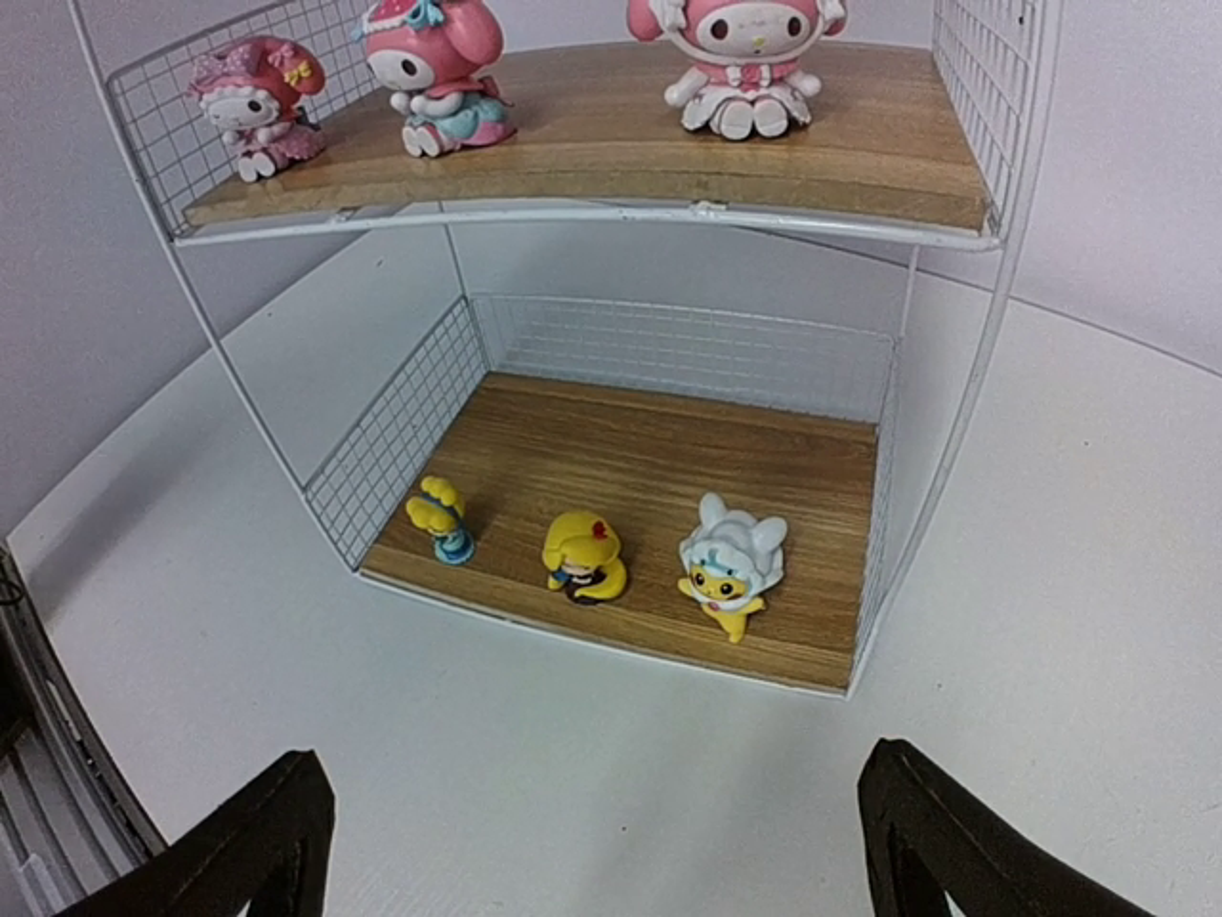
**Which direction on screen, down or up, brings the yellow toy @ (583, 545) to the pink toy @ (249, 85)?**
up

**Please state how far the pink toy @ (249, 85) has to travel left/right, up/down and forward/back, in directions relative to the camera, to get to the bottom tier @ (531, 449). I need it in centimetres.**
right 8.3 cm, down 13.0 cm, forward 24.6 cm

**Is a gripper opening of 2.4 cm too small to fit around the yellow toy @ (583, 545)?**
yes

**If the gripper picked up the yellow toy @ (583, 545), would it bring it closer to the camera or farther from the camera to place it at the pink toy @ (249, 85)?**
closer

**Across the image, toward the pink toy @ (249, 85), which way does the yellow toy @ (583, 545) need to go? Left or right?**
left

